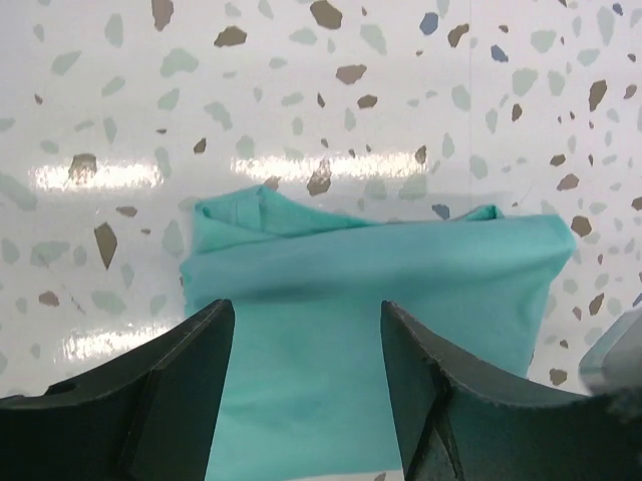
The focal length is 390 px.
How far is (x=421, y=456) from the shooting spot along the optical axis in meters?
0.090

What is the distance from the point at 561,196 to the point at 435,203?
0.109m

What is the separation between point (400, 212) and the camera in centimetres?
27.3

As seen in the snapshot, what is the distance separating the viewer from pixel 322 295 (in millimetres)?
232

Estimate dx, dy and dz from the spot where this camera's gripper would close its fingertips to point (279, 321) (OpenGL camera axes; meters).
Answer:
(-0.021, -0.023, -0.090)

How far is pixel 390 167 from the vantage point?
0.268 m

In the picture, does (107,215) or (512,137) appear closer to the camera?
(107,215)

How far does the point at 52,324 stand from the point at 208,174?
0.128 m

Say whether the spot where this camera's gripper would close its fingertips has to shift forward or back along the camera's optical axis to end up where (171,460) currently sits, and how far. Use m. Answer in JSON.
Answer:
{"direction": "back", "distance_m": 0.060}

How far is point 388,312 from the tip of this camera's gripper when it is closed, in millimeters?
32

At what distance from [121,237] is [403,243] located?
0.553 ft

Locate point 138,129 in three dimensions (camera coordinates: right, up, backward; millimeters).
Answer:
(-110, 67, -227)

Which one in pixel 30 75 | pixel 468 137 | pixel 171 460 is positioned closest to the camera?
pixel 171 460

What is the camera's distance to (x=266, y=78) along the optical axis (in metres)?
0.241

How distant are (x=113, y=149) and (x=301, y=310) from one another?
145mm

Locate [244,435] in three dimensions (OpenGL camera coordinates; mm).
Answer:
(-53, -121, -245)

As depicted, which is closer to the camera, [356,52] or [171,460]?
[171,460]

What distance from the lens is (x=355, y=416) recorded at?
0.864 ft

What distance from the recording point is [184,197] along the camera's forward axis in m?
0.238

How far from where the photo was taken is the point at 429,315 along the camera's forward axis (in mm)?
262

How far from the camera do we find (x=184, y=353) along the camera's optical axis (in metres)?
0.096

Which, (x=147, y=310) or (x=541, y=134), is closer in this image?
(x=147, y=310)

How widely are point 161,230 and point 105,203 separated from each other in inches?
1.35

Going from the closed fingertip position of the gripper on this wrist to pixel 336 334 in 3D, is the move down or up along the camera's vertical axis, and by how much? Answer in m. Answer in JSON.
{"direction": "down", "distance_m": 0.033}

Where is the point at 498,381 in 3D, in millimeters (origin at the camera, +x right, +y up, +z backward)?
(33, -27, -75)

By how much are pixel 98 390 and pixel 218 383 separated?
0.202ft

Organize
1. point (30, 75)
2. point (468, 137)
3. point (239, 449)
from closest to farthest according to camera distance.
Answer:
point (30, 75) < point (239, 449) < point (468, 137)
